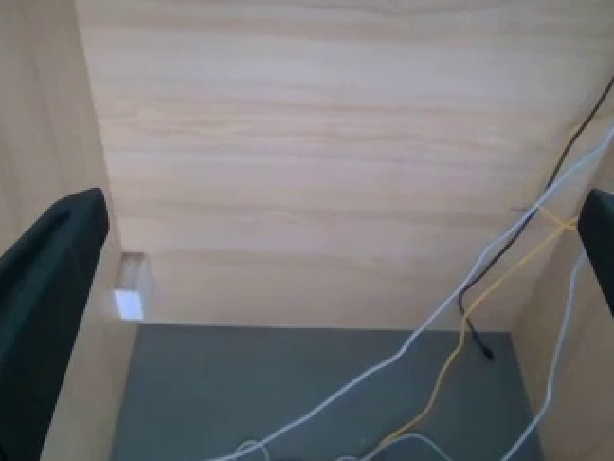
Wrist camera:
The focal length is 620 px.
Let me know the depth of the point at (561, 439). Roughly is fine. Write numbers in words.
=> ninety-nine centimetres
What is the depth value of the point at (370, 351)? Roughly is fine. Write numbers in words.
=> one hundred thirteen centimetres
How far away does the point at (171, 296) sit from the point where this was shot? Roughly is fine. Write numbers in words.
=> one hundred eight centimetres
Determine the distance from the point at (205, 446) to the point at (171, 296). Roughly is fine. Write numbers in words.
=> twenty-six centimetres
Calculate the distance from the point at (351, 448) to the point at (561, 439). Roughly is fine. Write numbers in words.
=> thirty-four centimetres
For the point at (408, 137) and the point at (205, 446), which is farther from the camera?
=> the point at (205, 446)
